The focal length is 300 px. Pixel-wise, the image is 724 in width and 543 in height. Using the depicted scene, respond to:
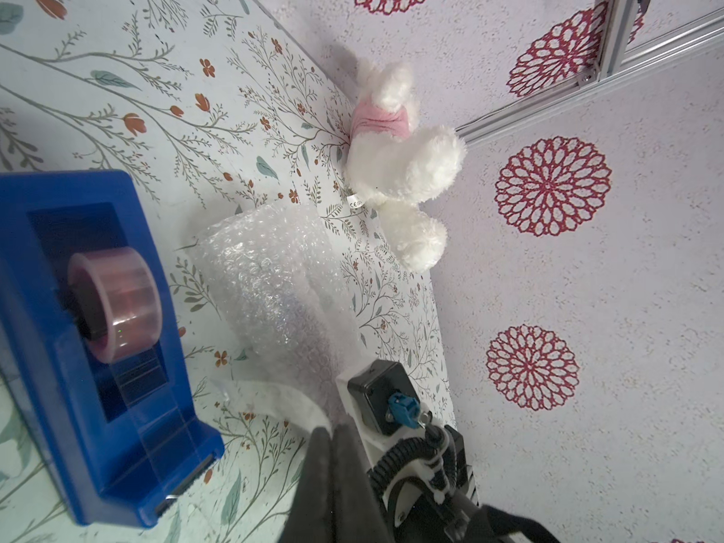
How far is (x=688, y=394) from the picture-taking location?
592 millimetres

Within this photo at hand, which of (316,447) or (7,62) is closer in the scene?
(316,447)

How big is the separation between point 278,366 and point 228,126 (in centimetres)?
21.2

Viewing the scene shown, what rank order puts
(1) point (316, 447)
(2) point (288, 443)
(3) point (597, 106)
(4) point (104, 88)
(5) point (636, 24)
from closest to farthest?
(1) point (316, 447) < (4) point (104, 88) < (2) point (288, 443) < (5) point (636, 24) < (3) point (597, 106)

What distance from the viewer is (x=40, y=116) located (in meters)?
0.153

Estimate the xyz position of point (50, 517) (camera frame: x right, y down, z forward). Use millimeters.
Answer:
(-151, 112, 135)

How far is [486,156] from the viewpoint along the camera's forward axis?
0.779 m

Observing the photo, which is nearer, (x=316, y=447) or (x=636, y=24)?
(x=316, y=447)

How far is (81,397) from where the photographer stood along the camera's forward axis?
0.367 feet

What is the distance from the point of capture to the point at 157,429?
13.8 cm

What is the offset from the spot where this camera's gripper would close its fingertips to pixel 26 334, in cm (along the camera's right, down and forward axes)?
(-11.9, -2.7, 0.9)

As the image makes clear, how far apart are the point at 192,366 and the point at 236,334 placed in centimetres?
4.1

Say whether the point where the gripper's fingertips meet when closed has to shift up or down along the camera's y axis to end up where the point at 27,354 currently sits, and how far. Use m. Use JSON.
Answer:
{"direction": "up", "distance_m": 0.018}

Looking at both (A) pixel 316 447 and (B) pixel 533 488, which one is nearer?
(A) pixel 316 447

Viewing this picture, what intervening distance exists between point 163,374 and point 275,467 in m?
0.148

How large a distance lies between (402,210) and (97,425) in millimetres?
387

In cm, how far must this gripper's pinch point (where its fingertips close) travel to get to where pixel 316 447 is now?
1.6

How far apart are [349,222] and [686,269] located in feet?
2.054

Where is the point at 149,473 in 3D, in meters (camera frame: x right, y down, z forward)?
(-0.094, 0.083, 0.126)

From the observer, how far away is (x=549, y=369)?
693 mm

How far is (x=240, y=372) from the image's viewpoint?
0.768ft

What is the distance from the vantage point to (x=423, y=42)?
517mm

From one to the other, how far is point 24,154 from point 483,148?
2.719 ft

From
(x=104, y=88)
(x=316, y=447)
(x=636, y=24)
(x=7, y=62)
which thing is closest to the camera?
(x=316, y=447)

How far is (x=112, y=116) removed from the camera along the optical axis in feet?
0.609

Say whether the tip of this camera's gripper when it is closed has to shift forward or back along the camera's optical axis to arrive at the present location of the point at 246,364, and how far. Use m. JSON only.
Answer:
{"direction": "forward", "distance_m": 0.145}

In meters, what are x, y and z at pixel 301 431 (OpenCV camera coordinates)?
(-0.058, 0.138, 0.277)
